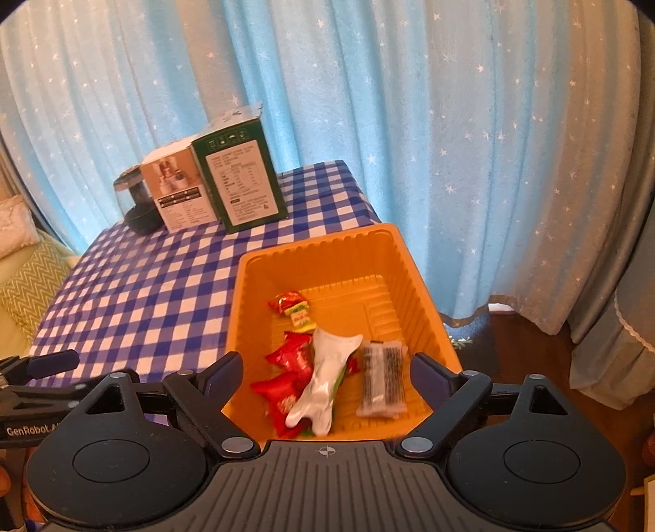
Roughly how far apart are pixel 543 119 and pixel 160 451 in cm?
98.5

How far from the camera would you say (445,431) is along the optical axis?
0.061 m

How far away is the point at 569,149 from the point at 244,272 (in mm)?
962

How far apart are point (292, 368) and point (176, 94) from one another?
883 mm

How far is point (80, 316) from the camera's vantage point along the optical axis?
493 mm

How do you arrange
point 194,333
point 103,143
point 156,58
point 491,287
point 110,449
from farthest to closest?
1. point 491,287
2. point 103,143
3. point 156,58
4. point 194,333
5. point 110,449

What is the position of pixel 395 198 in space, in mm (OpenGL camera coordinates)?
(208, 257, -887)

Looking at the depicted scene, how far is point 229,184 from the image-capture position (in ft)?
1.694

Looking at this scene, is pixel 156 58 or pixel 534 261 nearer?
pixel 156 58

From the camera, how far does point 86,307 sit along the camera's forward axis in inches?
19.94

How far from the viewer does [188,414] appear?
66mm

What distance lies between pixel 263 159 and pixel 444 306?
2.950ft

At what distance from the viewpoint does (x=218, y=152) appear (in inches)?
18.60

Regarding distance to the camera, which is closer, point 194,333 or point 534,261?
point 194,333

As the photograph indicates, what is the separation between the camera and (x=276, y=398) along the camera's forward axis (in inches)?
10.81

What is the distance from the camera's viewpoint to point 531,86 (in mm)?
545

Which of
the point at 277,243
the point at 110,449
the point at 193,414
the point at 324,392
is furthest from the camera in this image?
the point at 277,243

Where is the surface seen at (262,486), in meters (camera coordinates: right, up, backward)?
(-0.011, -0.036, -0.045)

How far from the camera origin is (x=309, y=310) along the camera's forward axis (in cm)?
40.5

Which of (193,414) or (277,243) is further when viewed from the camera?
(277,243)

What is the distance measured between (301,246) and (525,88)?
73.5 centimetres

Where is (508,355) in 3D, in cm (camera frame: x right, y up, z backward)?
(73.7, -29.3, -106.5)

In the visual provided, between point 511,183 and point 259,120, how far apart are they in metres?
0.730
